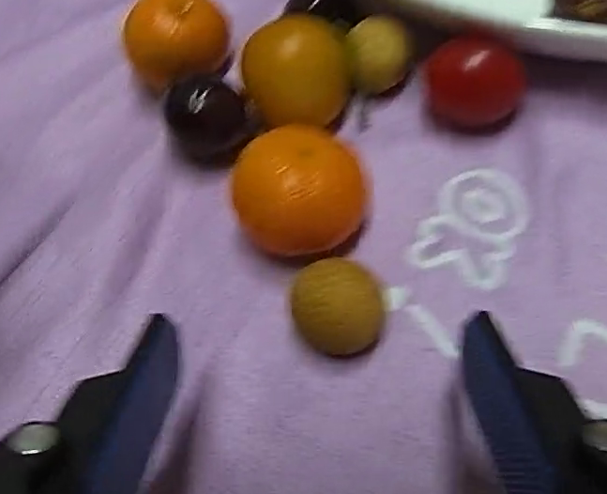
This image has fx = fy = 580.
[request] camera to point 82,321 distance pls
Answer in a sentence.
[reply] Point 82,321 sits 167mm from the camera.
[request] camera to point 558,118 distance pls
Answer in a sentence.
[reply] Point 558,118 sits 175mm from the camera.
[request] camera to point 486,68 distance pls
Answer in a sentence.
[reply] Point 486,68 sits 162mm from the camera.
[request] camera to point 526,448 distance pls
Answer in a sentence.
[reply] Point 526,448 sits 81mm from the camera.
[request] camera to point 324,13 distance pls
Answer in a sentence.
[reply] Point 324,13 sits 188mm from the camera.
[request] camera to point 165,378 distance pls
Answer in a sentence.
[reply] Point 165,378 sits 113mm from the camera.
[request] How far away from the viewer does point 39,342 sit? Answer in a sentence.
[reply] From where the picture was taken, point 39,342 is about 164mm away.
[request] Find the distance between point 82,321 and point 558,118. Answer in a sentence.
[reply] The distance separating point 82,321 and point 558,118 is roughly 165mm.
